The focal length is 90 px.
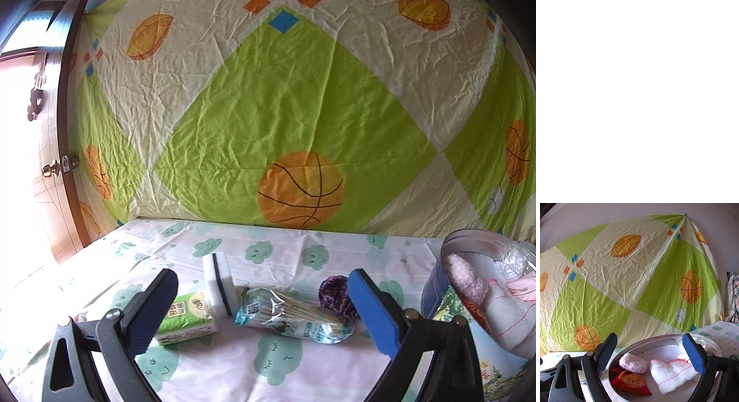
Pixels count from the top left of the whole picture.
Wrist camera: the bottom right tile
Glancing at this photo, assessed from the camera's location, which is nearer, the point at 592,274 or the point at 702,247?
the point at 592,274

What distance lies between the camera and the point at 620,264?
0.369m

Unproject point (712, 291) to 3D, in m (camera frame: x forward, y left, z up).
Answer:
(0.379, -0.380, 0.065)

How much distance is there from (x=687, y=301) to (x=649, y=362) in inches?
12.74

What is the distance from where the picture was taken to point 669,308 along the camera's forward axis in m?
0.411

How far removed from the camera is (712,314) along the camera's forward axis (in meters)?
0.401

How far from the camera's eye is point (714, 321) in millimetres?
402

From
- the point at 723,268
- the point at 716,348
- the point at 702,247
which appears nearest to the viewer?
the point at 716,348

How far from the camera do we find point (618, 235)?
0.367 meters

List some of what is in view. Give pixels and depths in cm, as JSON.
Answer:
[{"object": "tin", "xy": [660, 339], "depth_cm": 31.2}]

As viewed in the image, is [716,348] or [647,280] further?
[647,280]

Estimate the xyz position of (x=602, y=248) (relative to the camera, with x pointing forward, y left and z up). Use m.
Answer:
(0.362, 0.179, 0.252)

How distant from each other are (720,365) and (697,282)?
17.94 inches

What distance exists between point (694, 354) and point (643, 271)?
36.0 centimetres

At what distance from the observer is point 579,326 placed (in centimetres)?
35.9

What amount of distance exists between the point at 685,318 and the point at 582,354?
55.2cm

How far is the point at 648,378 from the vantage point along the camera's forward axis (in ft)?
0.548

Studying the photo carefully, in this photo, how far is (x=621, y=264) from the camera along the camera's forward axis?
1.212 ft
